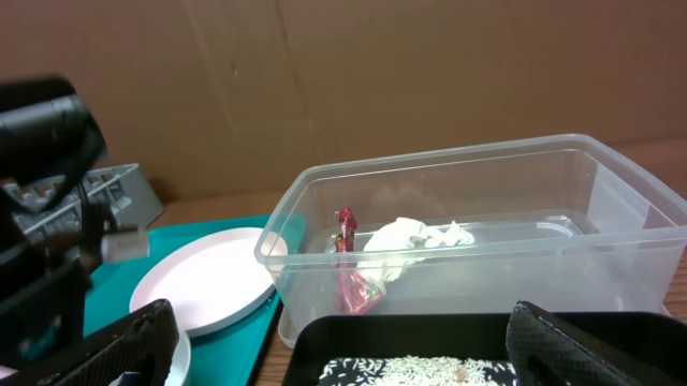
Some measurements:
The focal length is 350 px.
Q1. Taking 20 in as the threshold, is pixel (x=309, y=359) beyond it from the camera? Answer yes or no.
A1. No.

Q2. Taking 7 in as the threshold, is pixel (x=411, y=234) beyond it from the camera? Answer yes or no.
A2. Yes.

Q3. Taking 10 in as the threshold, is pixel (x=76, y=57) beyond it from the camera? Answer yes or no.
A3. Yes.

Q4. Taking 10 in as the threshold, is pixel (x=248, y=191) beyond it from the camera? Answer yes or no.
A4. Yes.

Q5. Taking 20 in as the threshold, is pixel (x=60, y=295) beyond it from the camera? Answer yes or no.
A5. No.

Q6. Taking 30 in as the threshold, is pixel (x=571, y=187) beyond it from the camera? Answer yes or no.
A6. No.

